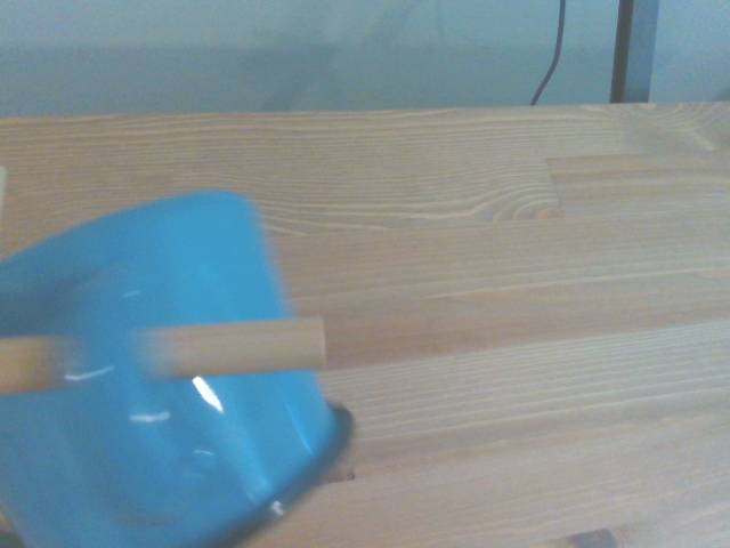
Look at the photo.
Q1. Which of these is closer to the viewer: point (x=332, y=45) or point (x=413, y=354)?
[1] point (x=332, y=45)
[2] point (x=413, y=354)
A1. 2

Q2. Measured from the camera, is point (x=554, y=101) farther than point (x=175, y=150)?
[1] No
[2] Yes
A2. 2

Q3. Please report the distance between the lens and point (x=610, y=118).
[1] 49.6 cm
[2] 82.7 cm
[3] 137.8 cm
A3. 1

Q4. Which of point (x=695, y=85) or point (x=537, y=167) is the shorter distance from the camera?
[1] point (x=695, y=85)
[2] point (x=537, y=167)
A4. 2

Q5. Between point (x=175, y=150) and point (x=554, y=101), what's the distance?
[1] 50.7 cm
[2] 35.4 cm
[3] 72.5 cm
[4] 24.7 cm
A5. 3

